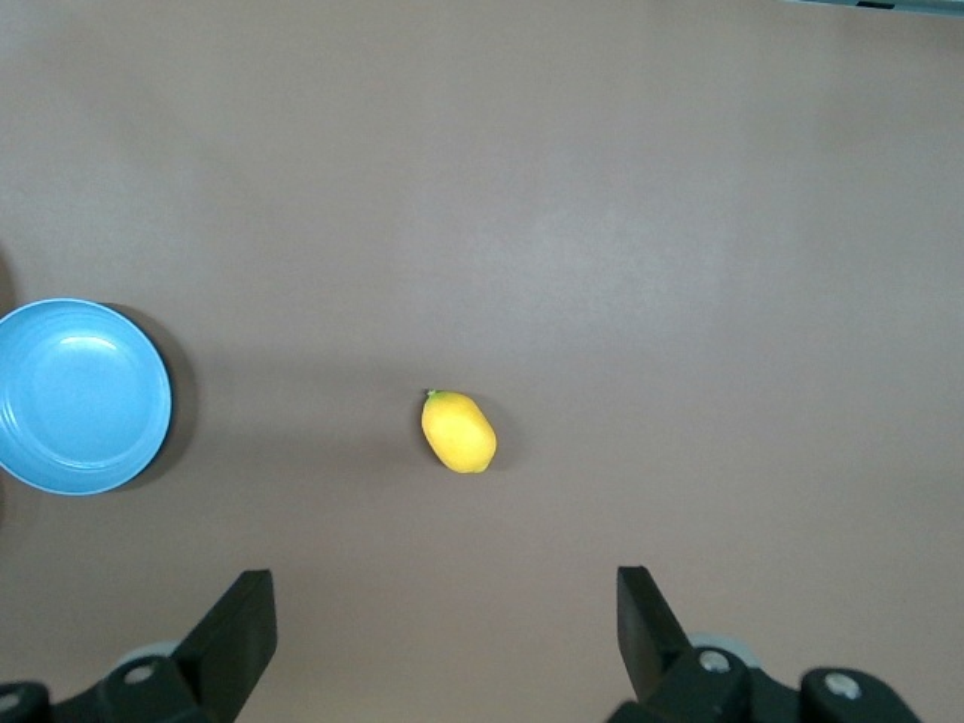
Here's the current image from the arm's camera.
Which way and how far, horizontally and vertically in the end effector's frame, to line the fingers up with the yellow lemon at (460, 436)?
Move the gripper 0.009 meters left and 0.051 meters down.
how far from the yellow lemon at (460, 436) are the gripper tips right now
0.380 meters from the fingertips.
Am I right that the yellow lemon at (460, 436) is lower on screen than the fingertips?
No.
